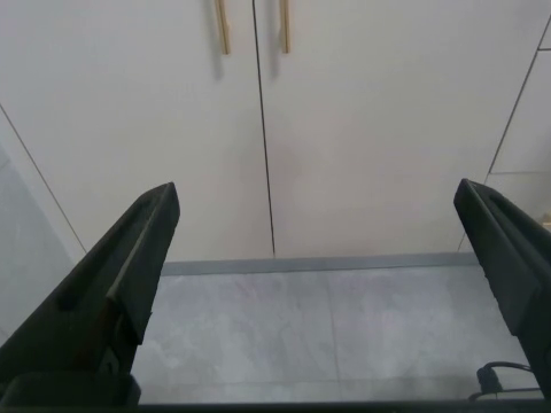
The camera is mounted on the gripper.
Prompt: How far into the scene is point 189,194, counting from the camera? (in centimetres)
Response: Looks like 71.3cm.

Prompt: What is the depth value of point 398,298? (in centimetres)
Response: Close to 89.2cm.

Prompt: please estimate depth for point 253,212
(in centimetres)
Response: Looks like 75.1cm.

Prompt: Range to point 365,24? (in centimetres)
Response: Point 365,24 sits about 51.5cm away.

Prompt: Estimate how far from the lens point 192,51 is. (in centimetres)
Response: Its depth is about 53.5cm.

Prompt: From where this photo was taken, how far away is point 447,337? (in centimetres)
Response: Close to 82.1cm.

